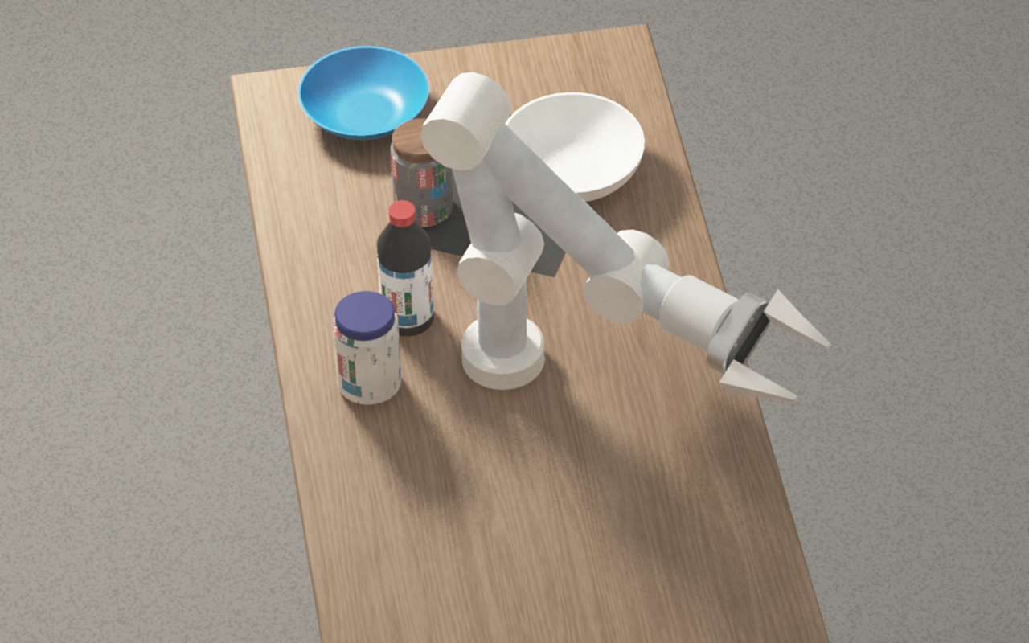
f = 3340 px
Checking: how far is the bowl seen at (362, 92) from the bottle seen at (406, 269)? I need it in cm. Tell me briefly.
I'd say 44 cm.
Estimate the camera's range to the jar seen at (366, 347). I need it in cm. Tell me briefly.
Roughly 377 cm from the viewpoint.
Checking: how far is the bottle seen at (406, 269) from my camera right now? I need it in cm. Tell me briefly.
Roughly 384 cm.
distance camera the point at (311, 530)
I need it in cm. Tell me briefly.
Depth: 372 cm.
What distance is there between the point at (332, 480) and the jar seen at (366, 347)? I need it in cm. Tell me briefly.
Roughly 15 cm.
